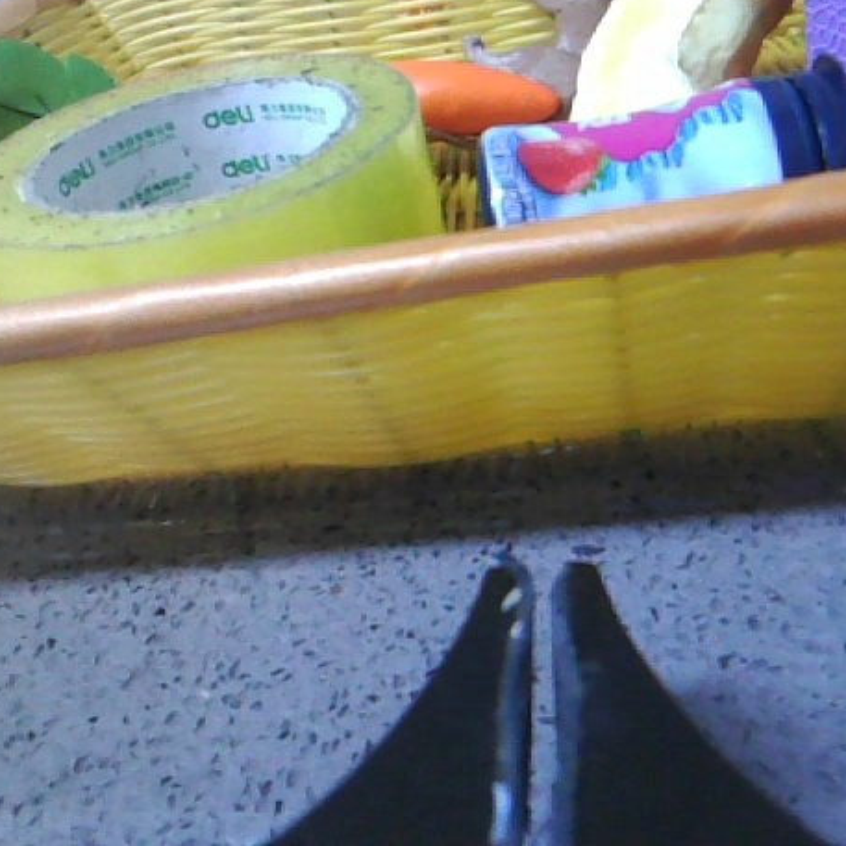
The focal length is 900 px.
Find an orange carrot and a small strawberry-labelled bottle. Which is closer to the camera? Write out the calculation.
Orange carrot: pixel (467, 97), depth ≈ 29.2 cm
Small strawberry-labelled bottle: pixel (750, 132), depth ≈ 18.8 cm
Comparison: 18.8 < 29.2
Closer: small strawberry-labelled bottle
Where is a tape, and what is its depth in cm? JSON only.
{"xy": [161, 161], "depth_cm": 26.0}
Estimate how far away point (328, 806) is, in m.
0.07
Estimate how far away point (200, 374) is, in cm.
14.8
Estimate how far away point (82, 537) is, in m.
0.20
